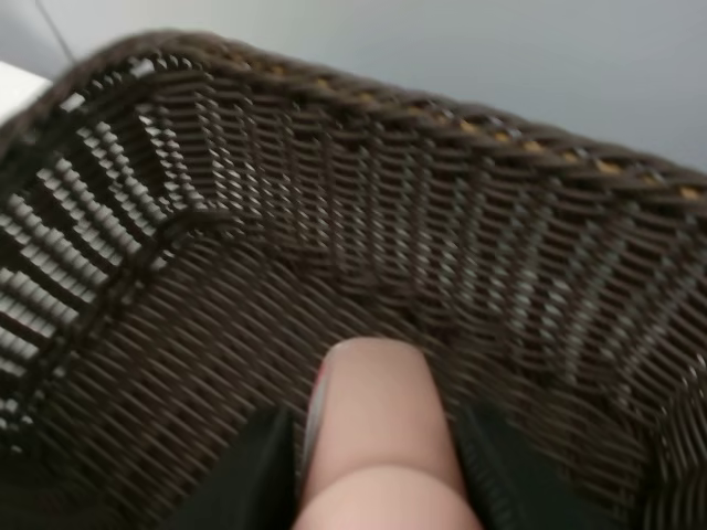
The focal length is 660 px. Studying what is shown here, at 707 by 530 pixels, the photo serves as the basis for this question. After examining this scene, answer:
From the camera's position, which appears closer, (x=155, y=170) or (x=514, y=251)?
(x=514, y=251)

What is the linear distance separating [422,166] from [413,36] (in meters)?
0.078

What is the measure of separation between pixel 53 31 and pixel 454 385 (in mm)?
341

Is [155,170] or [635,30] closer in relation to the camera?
[635,30]

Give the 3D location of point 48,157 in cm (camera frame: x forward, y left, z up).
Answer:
(26.5, 12.0, 4.4)

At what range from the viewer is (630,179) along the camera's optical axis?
0.659ft

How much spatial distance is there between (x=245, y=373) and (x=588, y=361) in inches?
5.66

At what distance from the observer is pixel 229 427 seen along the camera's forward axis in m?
0.279

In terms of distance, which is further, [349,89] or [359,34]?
[359,34]

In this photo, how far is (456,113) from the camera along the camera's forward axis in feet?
0.727

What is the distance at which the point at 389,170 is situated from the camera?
0.817 feet

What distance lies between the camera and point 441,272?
27.6cm

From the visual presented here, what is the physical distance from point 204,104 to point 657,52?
0.175 meters

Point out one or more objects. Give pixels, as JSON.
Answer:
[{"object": "pink bottle", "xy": [376, 436]}]

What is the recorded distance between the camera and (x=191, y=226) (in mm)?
341

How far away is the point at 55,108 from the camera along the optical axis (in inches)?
10.22

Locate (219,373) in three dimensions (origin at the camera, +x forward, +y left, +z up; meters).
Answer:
(0.296, 0.059, -0.046)

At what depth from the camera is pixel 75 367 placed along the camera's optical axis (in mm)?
303
